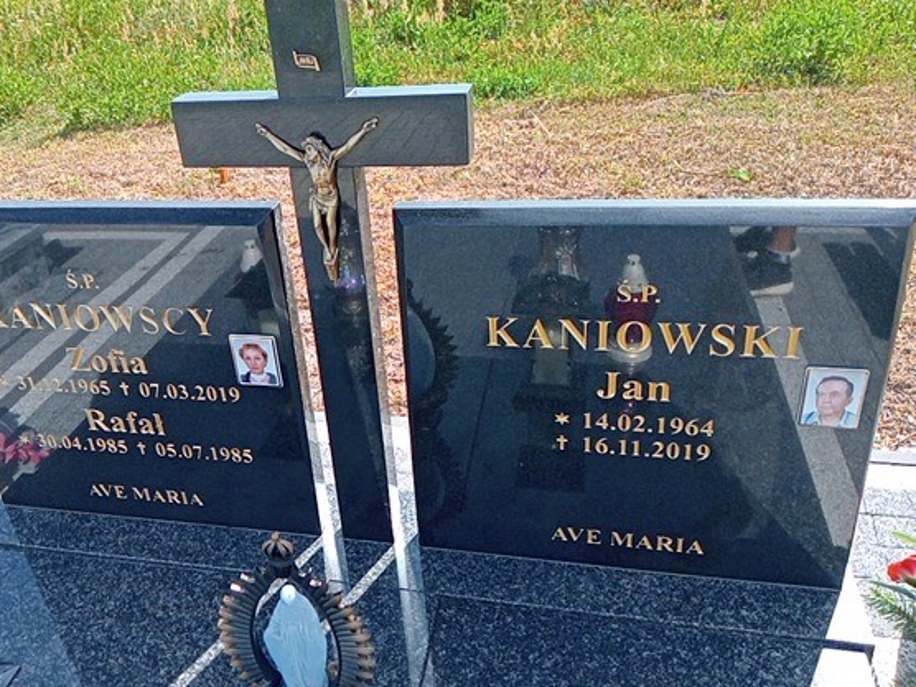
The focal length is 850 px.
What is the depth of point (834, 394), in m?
1.231
